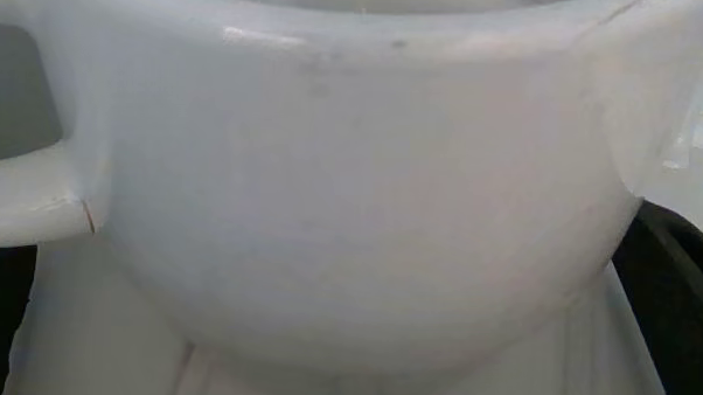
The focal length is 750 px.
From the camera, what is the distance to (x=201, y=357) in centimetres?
12.2

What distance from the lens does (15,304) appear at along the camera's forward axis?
104 mm

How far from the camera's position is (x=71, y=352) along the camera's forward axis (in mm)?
120

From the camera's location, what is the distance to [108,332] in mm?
123

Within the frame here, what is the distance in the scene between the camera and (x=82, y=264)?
133 millimetres

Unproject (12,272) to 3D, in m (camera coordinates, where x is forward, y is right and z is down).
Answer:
(0.103, -0.049, 0.011)

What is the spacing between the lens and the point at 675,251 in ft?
0.35

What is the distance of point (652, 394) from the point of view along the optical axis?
12.5cm

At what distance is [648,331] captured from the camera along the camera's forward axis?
116 millimetres

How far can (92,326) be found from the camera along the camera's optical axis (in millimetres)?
124
